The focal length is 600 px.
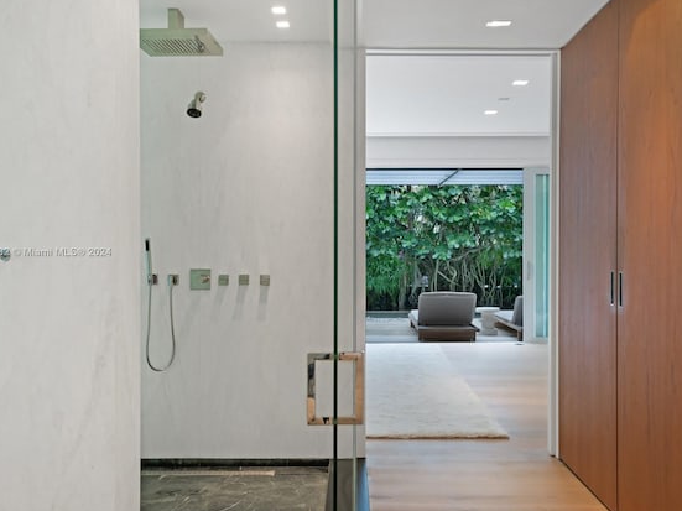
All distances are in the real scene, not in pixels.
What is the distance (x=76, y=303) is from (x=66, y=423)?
34 centimetres

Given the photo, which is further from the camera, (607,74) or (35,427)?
(607,74)

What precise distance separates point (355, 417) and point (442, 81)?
3.86 metres

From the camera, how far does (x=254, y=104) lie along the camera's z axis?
1.62 metres

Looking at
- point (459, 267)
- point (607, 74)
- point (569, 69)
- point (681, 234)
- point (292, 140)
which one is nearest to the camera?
point (292, 140)

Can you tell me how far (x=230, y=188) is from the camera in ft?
5.42

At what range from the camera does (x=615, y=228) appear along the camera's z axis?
101 inches

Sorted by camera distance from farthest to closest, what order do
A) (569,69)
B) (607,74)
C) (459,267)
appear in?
(459,267), (569,69), (607,74)

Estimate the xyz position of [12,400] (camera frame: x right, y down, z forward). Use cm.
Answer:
(-92, 41, 171)

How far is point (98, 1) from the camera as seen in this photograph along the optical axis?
5.57ft

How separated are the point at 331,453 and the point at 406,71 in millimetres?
3434

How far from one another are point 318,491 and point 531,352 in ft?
18.5

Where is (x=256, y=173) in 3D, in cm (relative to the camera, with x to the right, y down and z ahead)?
(-23, -22, 166)

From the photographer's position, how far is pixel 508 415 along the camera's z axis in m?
4.20

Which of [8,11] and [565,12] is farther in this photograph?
[565,12]

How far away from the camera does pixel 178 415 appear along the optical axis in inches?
65.4

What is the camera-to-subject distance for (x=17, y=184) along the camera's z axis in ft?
5.54

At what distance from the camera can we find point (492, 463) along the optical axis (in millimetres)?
3265

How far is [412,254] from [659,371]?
946 centimetres

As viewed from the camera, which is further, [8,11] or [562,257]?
[562,257]

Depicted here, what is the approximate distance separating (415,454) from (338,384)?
248cm

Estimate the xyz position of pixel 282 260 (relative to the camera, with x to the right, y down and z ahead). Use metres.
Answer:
(-0.16, 0.01, 1.70)

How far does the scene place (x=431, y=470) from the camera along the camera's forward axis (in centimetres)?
316
